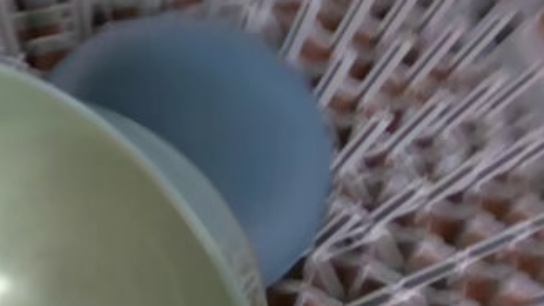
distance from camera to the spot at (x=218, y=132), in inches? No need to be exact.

around 13 inches

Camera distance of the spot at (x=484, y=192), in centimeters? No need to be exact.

around 46 centimeters

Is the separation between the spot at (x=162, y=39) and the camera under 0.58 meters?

yes

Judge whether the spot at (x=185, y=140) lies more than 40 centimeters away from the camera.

no

